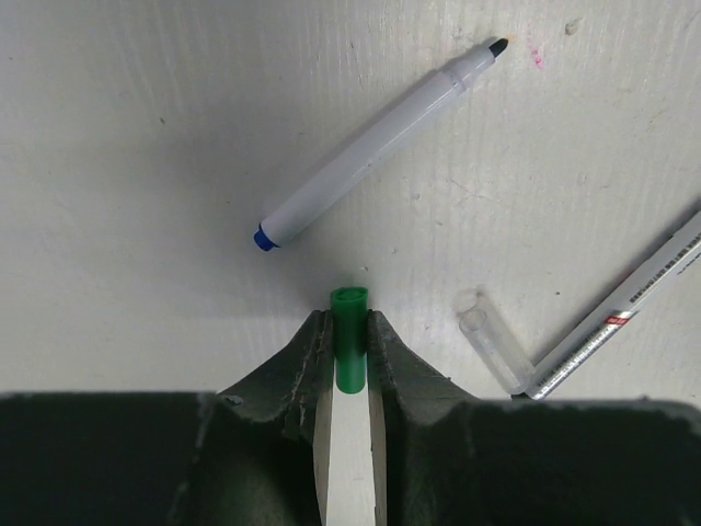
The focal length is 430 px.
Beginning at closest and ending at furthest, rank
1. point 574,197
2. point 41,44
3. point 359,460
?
point 41,44 → point 574,197 → point 359,460

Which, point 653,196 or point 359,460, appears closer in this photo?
point 653,196

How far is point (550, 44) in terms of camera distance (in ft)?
0.368

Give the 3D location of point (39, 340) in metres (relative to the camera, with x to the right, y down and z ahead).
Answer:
(-0.113, 0.026, 0.154)

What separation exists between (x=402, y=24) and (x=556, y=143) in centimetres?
5.7

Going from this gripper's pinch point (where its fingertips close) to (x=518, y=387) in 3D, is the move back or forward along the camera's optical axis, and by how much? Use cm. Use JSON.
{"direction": "forward", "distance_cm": 2.0}

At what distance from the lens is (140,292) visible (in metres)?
0.146

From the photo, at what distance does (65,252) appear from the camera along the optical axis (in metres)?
0.137

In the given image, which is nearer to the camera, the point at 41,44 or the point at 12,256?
the point at 41,44

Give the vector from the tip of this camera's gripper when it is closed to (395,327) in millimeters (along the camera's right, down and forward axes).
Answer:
(16, 4, 9)

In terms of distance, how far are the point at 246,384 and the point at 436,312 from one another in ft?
0.293

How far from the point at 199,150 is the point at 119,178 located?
0.026 metres

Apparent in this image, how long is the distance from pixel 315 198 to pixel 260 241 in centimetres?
2.1

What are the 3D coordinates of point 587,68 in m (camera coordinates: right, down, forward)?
(0.065, -0.054, 0.116)

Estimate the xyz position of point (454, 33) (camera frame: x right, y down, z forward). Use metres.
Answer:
(0.027, -0.060, 0.110)

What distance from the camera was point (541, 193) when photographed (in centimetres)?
13.4

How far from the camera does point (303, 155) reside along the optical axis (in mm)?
124

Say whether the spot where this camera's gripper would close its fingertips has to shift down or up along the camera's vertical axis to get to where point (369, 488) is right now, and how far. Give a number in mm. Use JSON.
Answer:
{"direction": "down", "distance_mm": 91}

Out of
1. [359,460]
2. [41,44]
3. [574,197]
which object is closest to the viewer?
[41,44]

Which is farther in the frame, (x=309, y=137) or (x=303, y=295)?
(x=303, y=295)

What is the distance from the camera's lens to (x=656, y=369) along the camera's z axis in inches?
6.98

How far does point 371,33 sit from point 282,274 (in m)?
0.077

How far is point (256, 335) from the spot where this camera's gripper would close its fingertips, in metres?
0.036

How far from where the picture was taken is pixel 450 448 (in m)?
0.038

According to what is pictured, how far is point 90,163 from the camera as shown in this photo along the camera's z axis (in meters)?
0.123

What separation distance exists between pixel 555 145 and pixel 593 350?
79mm

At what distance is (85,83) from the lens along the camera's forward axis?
0.112 meters
